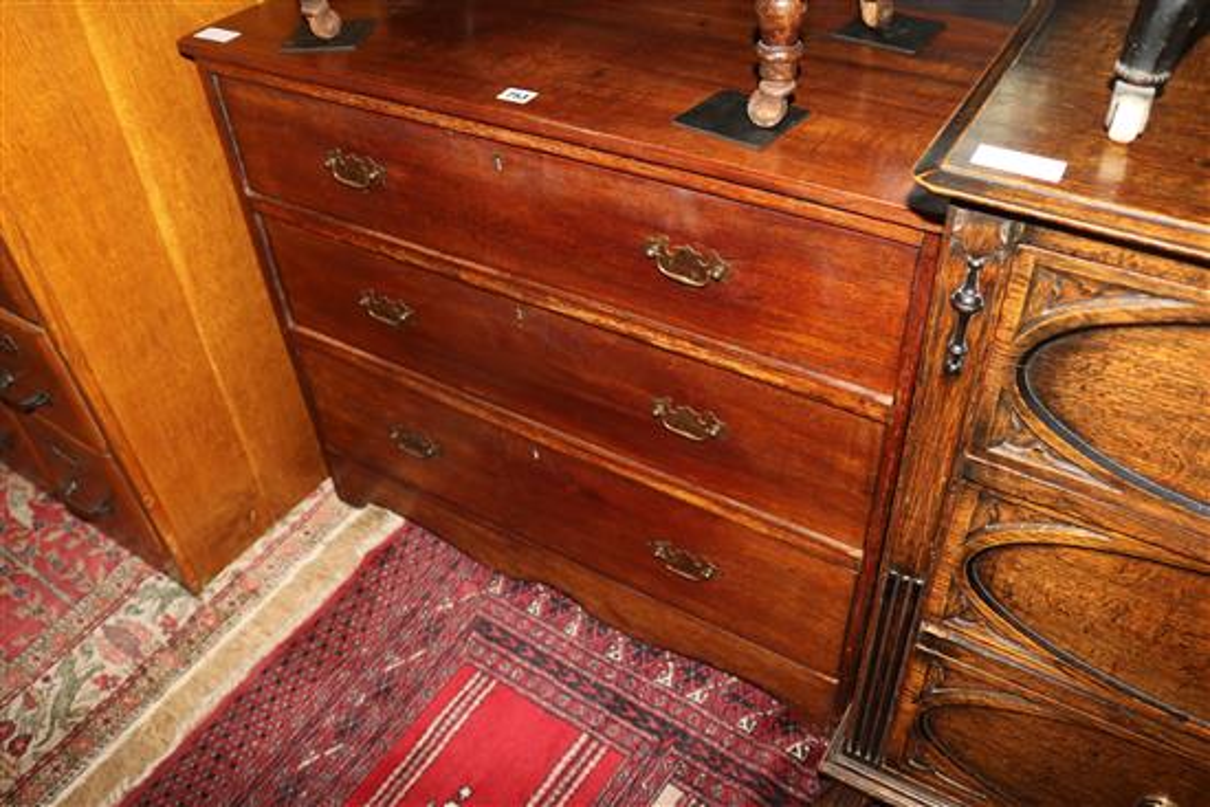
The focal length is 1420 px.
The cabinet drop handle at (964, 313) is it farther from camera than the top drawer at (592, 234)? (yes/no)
No

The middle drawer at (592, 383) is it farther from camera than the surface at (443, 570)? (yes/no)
No

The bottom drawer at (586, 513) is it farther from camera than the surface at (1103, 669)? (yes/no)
Yes

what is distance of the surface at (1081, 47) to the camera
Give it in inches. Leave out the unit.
59

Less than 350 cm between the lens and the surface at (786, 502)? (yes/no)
Yes

